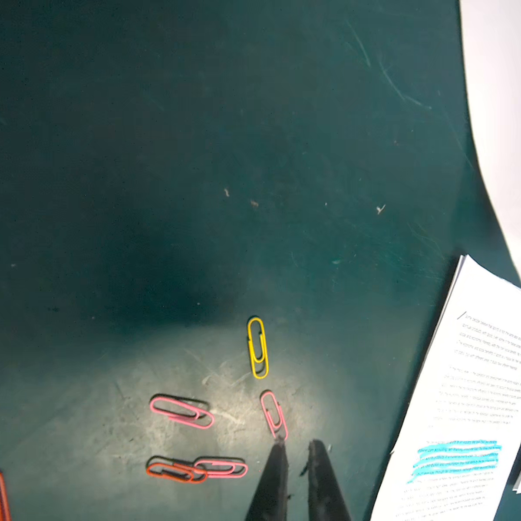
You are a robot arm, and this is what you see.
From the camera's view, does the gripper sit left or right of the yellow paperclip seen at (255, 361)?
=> right
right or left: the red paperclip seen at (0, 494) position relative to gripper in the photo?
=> left
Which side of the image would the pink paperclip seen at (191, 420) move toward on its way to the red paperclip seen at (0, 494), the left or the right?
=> left
